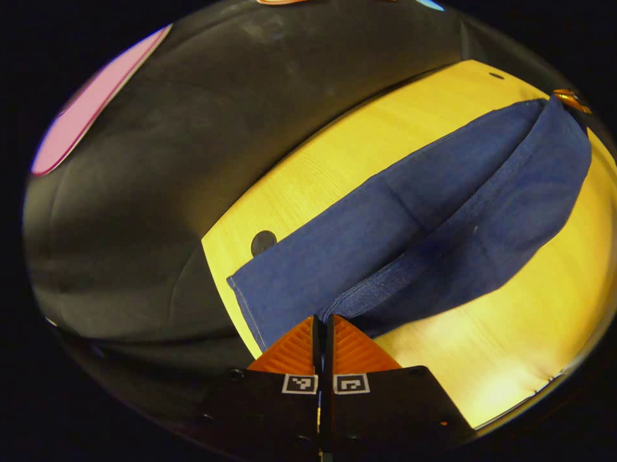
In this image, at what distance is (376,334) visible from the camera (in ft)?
0.607

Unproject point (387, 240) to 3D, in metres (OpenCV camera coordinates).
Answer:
(0.088, 0.012, 0.215)

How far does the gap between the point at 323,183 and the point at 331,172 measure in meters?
0.023

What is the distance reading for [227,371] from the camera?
6.3 cm

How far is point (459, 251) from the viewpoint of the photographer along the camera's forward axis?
0.173 meters

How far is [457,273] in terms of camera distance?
169 mm

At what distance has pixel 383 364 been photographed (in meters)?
0.072

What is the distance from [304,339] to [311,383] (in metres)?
0.044

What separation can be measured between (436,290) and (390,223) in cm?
9.9

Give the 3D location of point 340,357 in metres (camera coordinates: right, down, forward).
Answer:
(0.015, 0.071, 0.083)

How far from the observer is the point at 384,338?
194 mm

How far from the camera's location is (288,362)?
80 millimetres

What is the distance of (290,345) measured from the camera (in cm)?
9.7
